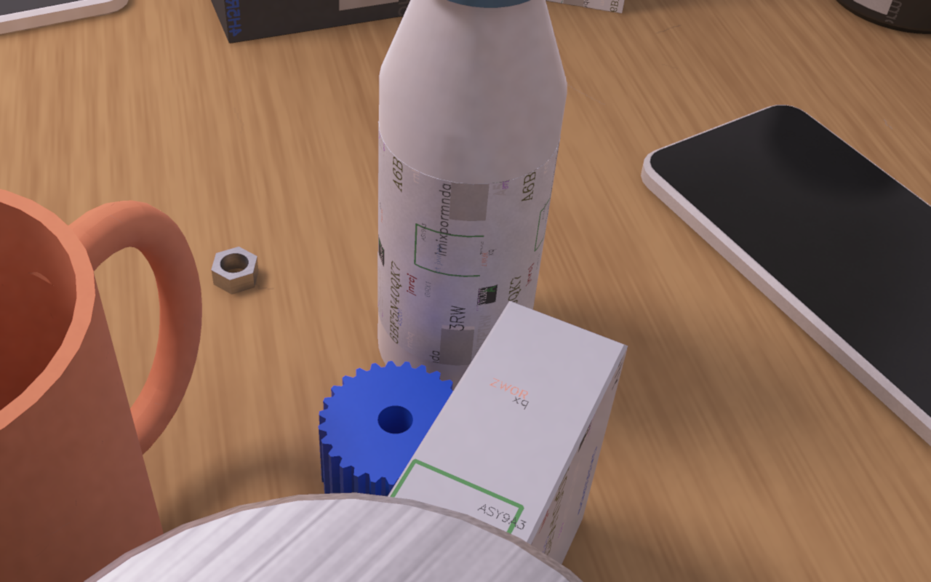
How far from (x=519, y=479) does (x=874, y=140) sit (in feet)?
0.88

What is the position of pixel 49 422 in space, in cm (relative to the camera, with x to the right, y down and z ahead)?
(-6.7, 2.1, 17.1)

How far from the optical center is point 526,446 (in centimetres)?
21.1

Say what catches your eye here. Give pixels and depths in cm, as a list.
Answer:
- nut (233,262): 33.7 cm

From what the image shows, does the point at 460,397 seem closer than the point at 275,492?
Yes

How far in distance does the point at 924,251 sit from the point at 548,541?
199mm

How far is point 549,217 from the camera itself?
0.36 m

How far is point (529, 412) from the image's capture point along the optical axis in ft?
0.71

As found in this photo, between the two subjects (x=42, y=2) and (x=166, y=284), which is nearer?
(x=166, y=284)

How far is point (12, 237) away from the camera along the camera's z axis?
0.666 feet

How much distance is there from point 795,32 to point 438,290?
260 mm

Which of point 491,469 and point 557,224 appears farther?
point 557,224

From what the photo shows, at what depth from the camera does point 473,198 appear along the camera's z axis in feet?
0.83

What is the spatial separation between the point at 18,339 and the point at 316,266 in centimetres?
12.5

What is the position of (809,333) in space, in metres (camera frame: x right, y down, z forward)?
(0.107, 0.013, 0.332)

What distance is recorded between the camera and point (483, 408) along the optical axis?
0.710 ft

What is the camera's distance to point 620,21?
0.46m

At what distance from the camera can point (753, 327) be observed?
0.34 metres
